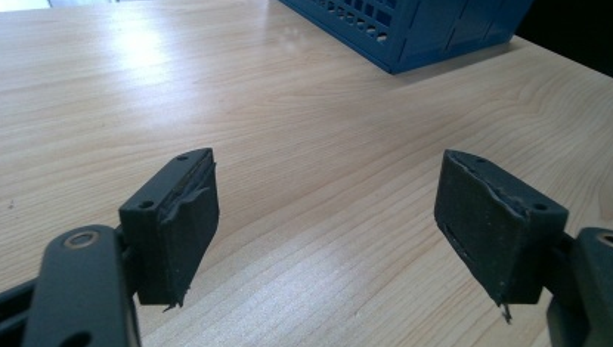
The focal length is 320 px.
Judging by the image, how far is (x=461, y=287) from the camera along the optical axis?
0.180 meters

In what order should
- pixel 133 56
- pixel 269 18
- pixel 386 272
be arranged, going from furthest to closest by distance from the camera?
1. pixel 269 18
2. pixel 133 56
3. pixel 386 272

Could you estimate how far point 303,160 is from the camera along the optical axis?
23.7 centimetres

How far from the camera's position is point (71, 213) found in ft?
0.604

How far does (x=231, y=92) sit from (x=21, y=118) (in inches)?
6.06

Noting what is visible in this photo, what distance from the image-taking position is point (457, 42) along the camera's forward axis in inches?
14.87

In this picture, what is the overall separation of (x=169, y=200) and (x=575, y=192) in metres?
0.297

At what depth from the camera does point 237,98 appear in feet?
0.920

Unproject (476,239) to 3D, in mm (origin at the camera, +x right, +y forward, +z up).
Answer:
(46, 86, -18)

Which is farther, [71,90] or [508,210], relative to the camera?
[71,90]

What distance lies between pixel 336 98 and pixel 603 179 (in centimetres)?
23.4

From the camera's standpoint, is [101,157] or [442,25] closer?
[101,157]

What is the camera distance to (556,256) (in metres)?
0.069

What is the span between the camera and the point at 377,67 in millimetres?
353

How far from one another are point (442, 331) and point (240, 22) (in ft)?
1.250

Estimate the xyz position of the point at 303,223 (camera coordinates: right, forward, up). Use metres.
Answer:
(-0.002, 0.198, -0.031)

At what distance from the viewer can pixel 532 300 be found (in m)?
0.076

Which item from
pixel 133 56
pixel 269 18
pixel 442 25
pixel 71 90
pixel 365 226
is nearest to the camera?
pixel 365 226

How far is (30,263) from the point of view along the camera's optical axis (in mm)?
162

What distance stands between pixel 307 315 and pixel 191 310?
0.057 metres

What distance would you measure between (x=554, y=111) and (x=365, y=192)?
25.7cm

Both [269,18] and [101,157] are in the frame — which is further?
[269,18]

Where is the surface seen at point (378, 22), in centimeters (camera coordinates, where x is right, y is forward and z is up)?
(7.6, 33.5, 15.8)
